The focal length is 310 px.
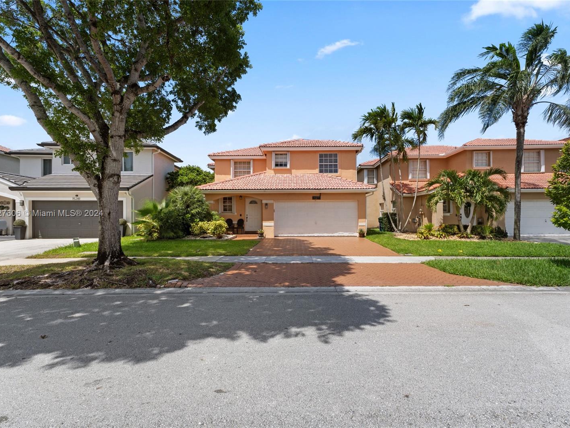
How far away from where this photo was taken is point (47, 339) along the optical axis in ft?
14.4

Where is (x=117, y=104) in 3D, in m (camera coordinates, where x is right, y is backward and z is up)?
(-4.62, -8.80, 3.00)

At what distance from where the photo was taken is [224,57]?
859 centimetres

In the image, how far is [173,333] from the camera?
14.9 feet

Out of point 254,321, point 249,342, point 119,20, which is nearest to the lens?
point 249,342

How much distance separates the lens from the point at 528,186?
17.7m

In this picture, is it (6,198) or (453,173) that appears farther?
(6,198)

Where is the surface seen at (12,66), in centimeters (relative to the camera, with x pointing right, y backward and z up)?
(-662, -784, 358)

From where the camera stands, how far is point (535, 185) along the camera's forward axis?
17728mm

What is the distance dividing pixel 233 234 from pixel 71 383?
16.5 m

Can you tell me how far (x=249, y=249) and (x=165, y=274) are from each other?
17.8 ft

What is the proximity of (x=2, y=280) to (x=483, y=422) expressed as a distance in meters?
9.87

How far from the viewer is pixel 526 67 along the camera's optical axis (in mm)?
14332

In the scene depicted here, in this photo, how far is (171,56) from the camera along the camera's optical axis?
8.45 meters

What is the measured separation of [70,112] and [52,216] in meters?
12.0

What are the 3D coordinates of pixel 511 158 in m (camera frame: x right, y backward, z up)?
(15.19, -20.38, 3.71)

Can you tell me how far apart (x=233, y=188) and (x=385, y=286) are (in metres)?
12.9

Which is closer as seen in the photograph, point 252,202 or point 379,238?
point 379,238

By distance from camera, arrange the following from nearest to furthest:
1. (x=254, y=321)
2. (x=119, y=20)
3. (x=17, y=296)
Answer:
(x=254, y=321), (x=17, y=296), (x=119, y=20)

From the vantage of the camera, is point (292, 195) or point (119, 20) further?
point (292, 195)

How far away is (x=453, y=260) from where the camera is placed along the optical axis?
998 cm

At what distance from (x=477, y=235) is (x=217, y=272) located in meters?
14.4

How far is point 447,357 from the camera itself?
3657mm
